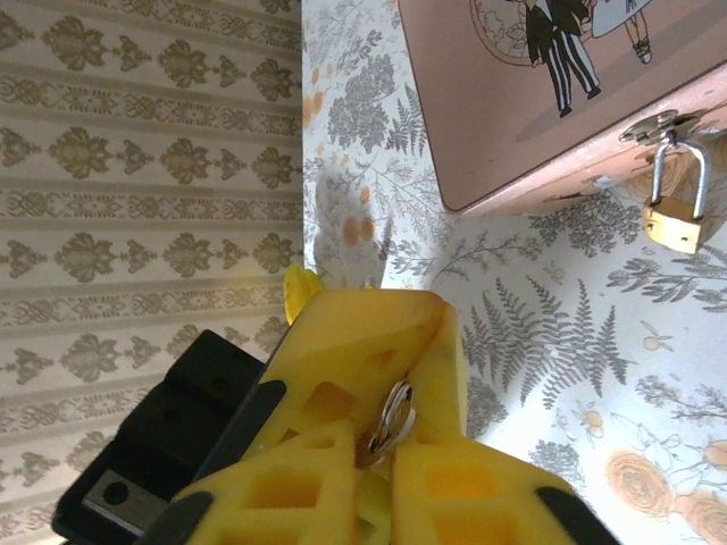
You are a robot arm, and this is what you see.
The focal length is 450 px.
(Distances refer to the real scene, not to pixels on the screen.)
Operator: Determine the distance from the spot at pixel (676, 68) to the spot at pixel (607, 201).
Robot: About 12.1 centimetres.
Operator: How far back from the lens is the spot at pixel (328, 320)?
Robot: About 10.2 centimetres.
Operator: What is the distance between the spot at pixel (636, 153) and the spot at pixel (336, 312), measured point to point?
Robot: About 20.0 centimetres.
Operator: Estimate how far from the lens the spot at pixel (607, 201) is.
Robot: About 28.1 centimetres.
